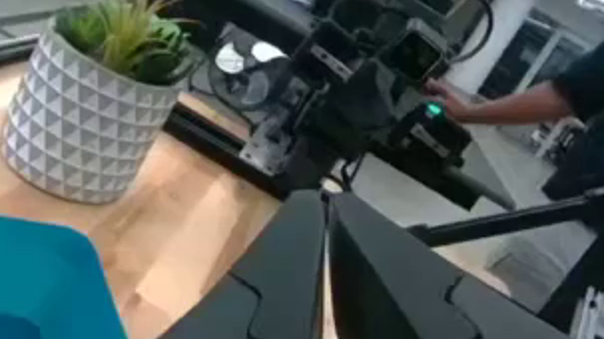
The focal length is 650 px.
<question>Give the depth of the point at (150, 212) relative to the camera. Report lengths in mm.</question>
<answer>Roughly 643 mm</answer>
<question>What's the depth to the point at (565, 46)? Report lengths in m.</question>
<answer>Roughly 4.538 m</answer>
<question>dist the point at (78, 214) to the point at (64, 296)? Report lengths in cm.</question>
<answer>Roughly 16.2 cm</answer>
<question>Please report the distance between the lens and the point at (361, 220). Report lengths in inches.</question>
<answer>Roughly 3.7 in</answer>
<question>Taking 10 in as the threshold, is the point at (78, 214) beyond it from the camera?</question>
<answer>Yep</answer>
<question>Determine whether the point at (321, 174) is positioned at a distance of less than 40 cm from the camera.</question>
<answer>Nope</answer>
